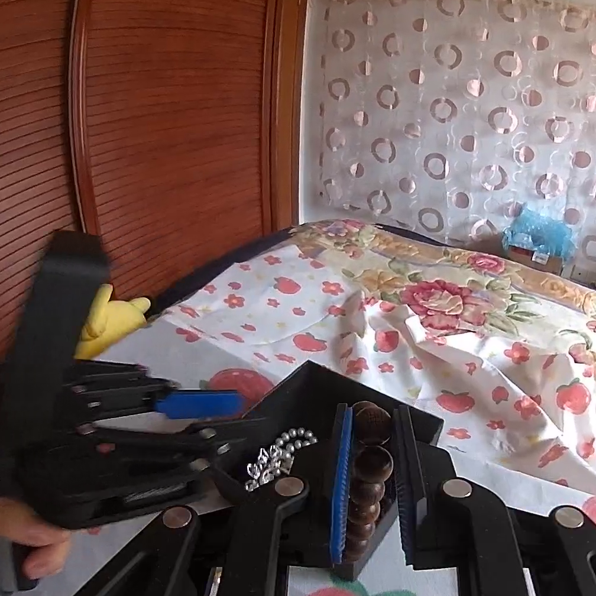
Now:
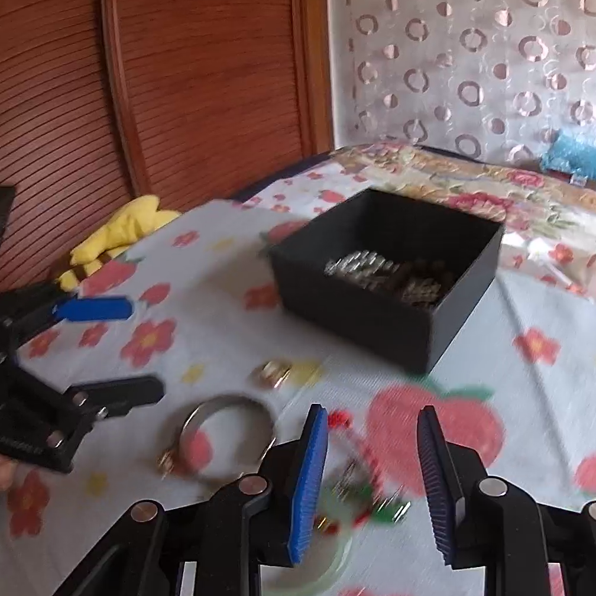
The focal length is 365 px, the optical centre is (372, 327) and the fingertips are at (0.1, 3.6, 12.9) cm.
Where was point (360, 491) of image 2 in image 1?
out of view
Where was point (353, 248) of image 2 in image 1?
[291, 424]
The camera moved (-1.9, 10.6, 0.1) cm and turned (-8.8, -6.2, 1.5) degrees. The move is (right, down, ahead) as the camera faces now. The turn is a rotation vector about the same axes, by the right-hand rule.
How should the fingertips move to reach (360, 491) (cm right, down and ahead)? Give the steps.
In image 1: out of view, so can't triangulate
Estimated depth ~ 16.9 cm
Right of the camera ~ -0.6 cm
Down from the camera ~ 8.2 cm
From the fingertips = (right, down, depth) - fingertips = (-0.6, 8.2, 16.9) - (0.1, 3.6, 12.9) = (-0.7, 4.6, 4.0) cm
Is that point where the fingertips would close? no
